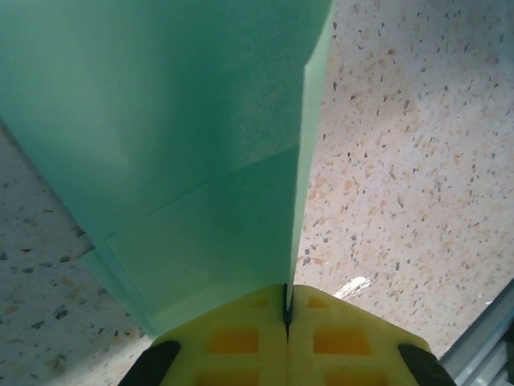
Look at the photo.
Break down the path from the hand to the paper near (177, 116) into its three gripper-frame parts. (Unit: mm) A rough figure will do. 28 mm to the left, then 47 mm up, then 17 mm forward
